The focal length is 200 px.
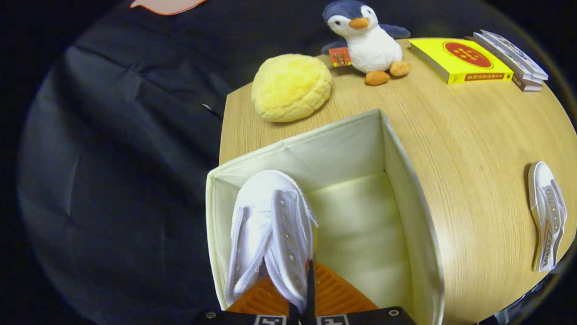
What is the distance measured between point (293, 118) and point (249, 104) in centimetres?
19.5

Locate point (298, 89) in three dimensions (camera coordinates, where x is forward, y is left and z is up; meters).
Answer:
(0.315, -0.015, 0.143)

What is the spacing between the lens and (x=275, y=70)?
1.036ft

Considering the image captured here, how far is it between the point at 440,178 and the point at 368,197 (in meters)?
0.127

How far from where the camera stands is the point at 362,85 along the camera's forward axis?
14.57 inches

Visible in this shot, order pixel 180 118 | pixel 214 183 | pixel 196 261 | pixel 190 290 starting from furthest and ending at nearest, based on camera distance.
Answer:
pixel 180 118 > pixel 196 261 > pixel 190 290 > pixel 214 183

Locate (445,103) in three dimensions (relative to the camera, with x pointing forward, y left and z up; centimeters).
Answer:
(27.3, -29.4, 14.3)

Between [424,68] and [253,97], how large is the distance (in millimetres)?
383

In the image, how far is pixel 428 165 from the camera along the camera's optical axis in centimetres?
25.7

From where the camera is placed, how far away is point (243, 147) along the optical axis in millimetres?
458

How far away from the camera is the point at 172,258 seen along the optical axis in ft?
1.752

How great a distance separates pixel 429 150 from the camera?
264mm

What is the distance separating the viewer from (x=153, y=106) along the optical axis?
58.8cm

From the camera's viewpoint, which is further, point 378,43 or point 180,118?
point 180,118

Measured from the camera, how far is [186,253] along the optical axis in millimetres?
595

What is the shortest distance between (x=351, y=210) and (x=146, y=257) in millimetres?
643

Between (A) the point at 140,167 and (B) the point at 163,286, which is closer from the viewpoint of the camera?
(B) the point at 163,286
